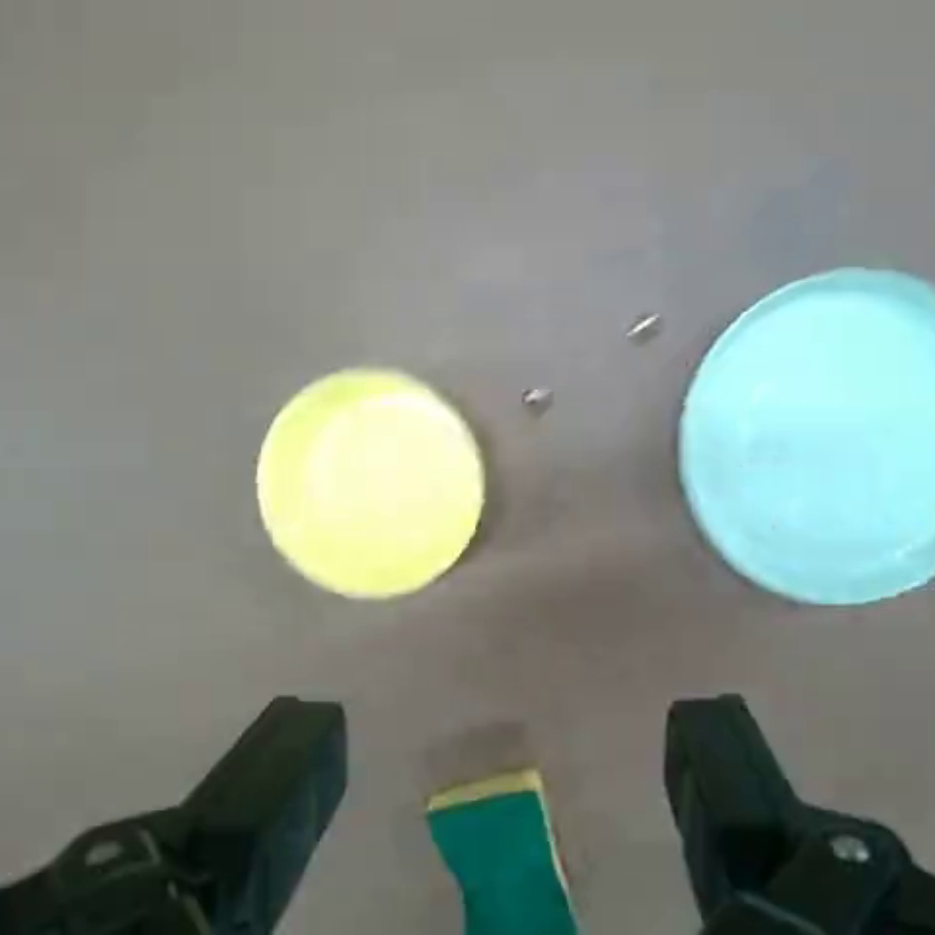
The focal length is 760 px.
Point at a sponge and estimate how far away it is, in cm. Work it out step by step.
Pixel: (505, 858)
Edges: (453, 876), (557, 850)
Size in pixels = sqrt((557 - 453)^2 + (876 - 850)^2) = 107 px
Physical size: about 6.4 cm
Distance = focal length * physical size / size in pixels = 760 * 6.4 / 107 = 45.5 cm
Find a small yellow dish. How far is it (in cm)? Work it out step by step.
Pixel: (369, 482)
Edges: (288, 402), (452, 566)
Size in pixels = sqrt((452 - 288)^2 + (566 - 402)^2) = 232 px
Physical size: about 12.4 cm
Distance = focal length * physical size / size in pixels = 760 * 12.4 / 232 = 40.6 cm
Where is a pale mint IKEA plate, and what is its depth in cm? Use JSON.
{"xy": [850, 433], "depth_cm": 42.8}
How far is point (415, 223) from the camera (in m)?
0.419
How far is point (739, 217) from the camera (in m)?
0.416
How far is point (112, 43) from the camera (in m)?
0.408
